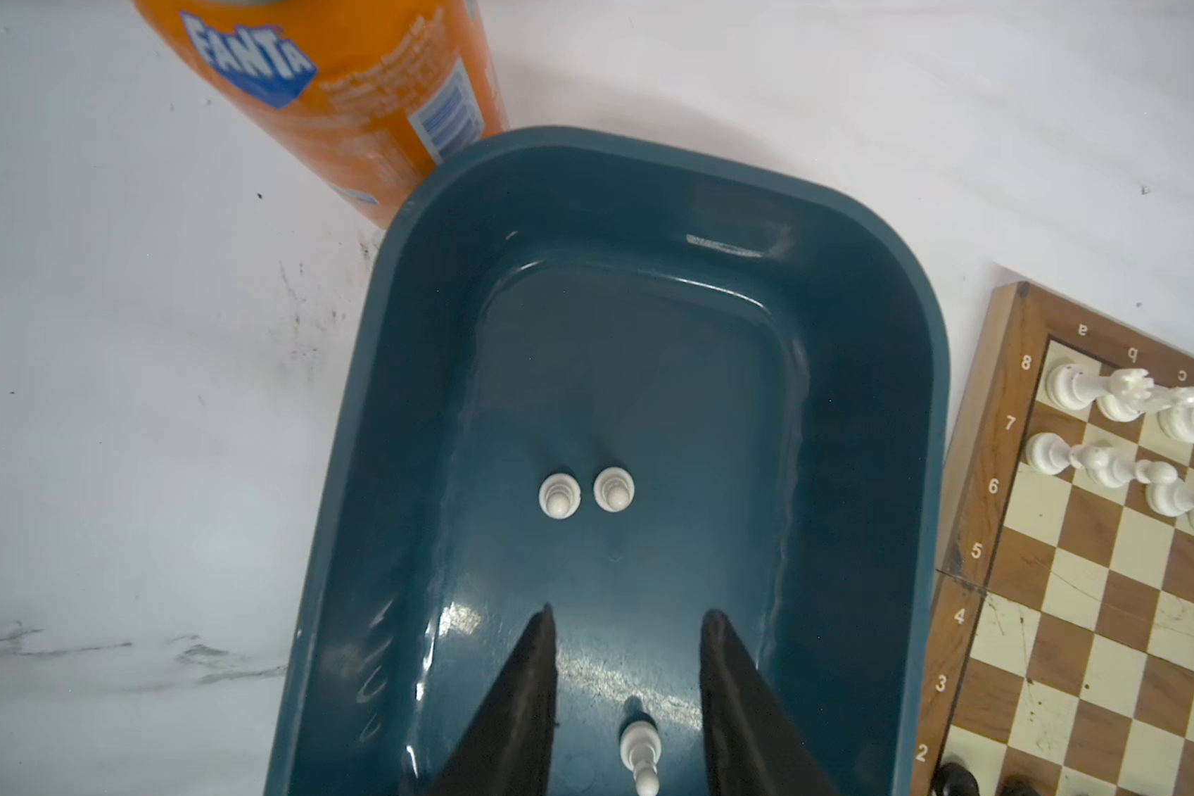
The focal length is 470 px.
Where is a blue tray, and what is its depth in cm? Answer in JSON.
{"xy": [658, 310], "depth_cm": 19.4}
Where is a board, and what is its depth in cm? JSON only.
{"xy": [1117, 668], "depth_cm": 19.4}
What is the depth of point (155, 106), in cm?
18.1
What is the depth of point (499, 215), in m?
0.154
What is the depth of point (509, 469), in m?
0.184
